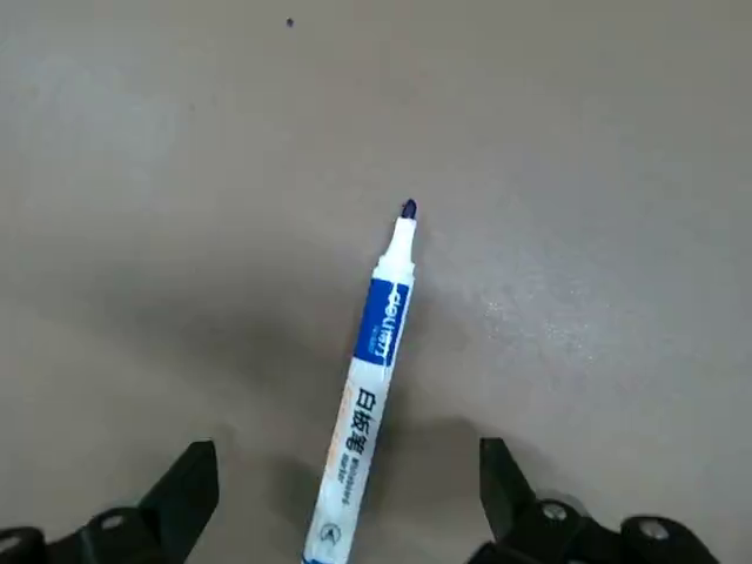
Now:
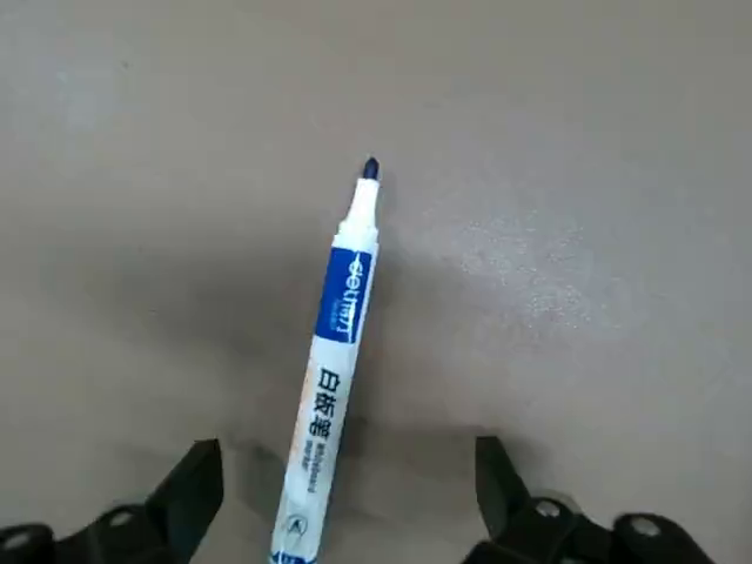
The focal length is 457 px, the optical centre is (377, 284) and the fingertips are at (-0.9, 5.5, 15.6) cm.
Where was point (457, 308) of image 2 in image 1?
[483, 337]
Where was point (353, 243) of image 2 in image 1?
[391, 275]
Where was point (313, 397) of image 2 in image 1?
[350, 415]
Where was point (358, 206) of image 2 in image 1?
[397, 242]
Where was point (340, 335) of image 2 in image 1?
[377, 358]
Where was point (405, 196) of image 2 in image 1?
[438, 235]
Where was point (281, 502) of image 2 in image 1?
[315, 512]
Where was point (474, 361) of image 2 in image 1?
[497, 386]
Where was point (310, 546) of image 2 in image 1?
[342, 553]
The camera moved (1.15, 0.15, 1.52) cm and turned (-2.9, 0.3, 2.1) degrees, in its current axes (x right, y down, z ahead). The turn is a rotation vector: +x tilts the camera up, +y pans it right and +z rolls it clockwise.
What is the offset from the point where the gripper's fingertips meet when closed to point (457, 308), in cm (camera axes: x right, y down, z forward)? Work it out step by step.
In image 1: (483, 337)
Lens distortion: small
With the camera's turn undone = (483, 337) rotated by (2.9, -0.3, -2.1) degrees = (481, 310)
Parallax in x = 481 - 457 = 24 px
Pixels from centre = 481 - 377 = 104 px
Depth = (focal length * move right - pixels from centre * move ahead) / parallax = (457 * 1.15 - 104 * 1.52) / 24 = (525.55 - 158.08) / 24 = 367.47 / 24 = 15.3 cm
Right of the camera = (x - centre x) * depth / focal length = (457 - 377) * 15.3 / 457 = 2.7 cm
Down from the camera = (y - centre y) * depth / focal length = (308 - 284) * 15.3 / 457 = 0.8 cm
From the fingertips = (right, down, depth) - fingertips = (2.7, 0.8, 15.3) - (-0.9, 5.5, 15.6) = (3.6, -4.7, -0.3) cm
Would closing now pinch that exact spot? no
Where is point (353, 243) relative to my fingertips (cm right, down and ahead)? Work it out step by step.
In image 1: (391, 275)
Lens distortion: small
With the camera's turn undone = (391, 275) rotated by (2.9, -0.3, -2.1) degrees = (388, 251)
Parallax in x = 388 - 353 = 35 px
Pixels from centre = 388 - 377 = 11 px
Depth = (focal length * move right - pixels from centre * move ahead) / parallax = (457 * 1.15 - 11 * 1.52) / 35 = (525.55 - 16.72) / 35 = 508.83 / 35 = 14.5 cm
Right of the camera = (x - centre x) * depth / focal length = (353 - 377) * 14.5 / 457 = -0.8 cm
Down from the camera = (y - centre y) * depth / focal length = (243 - 284) * 14.5 / 457 = -1.3 cm
From the fingertips = (right, down, depth) - fingertips = (-0.8, -1.3, 14.5) - (-0.9, 5.5, 15.6) = (0.1, -6.8, -1.1) cm
Would closing now pinch that exact spot? no
